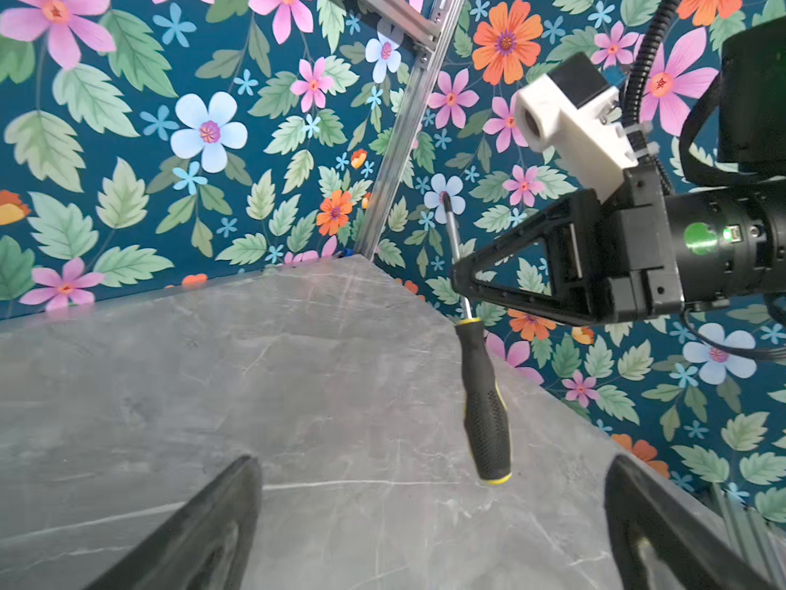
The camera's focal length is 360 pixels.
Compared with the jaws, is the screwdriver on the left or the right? right
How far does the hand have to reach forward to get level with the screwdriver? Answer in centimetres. 7.5
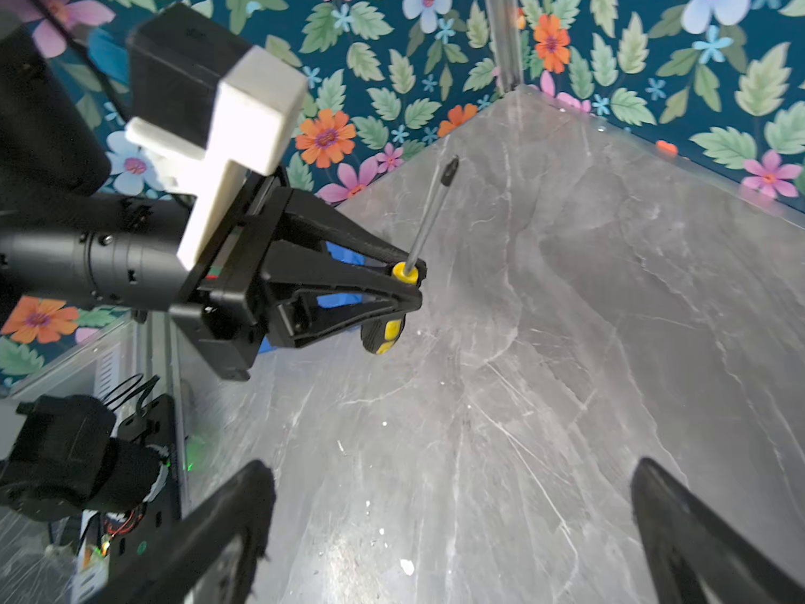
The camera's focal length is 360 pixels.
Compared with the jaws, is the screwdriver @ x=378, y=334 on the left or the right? left
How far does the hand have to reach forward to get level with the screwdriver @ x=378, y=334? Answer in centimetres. 11.8
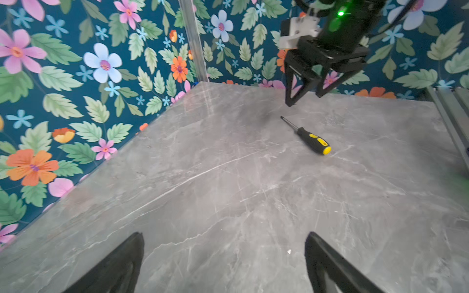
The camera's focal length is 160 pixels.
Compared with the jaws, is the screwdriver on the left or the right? right
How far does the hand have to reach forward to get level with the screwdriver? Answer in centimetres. 23.7
